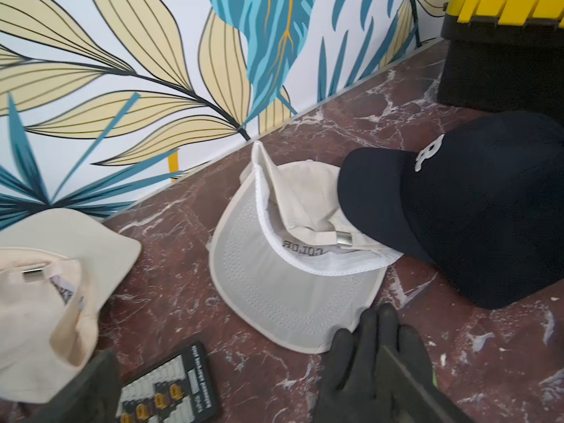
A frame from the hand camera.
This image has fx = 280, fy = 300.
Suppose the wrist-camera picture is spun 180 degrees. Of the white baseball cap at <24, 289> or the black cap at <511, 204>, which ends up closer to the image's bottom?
the black cap
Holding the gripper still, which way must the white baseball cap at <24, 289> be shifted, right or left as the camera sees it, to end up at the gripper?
right
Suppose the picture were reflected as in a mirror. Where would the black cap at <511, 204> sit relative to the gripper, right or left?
left
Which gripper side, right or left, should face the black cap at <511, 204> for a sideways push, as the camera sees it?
right
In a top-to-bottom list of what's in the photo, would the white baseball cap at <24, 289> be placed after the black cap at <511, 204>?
yes
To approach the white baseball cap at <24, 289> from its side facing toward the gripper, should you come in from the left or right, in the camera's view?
right
